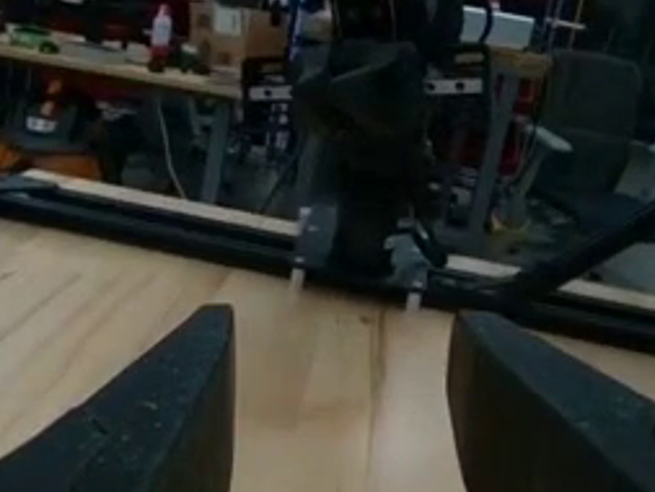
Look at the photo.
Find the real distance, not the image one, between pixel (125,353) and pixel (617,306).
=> 47 cm.
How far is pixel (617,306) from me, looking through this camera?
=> 80 cm.
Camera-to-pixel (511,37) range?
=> 276 cm.
